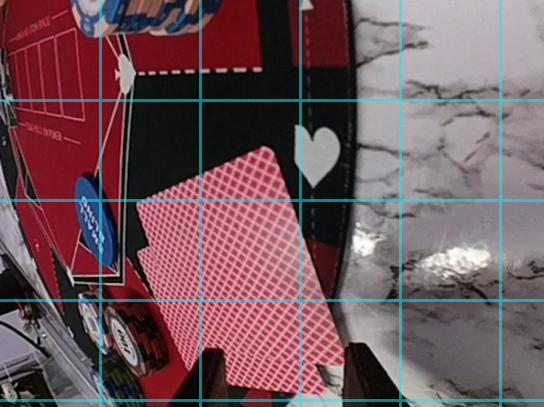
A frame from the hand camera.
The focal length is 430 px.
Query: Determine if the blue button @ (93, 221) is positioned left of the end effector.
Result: yes
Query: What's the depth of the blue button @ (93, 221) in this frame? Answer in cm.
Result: 21 centimeters
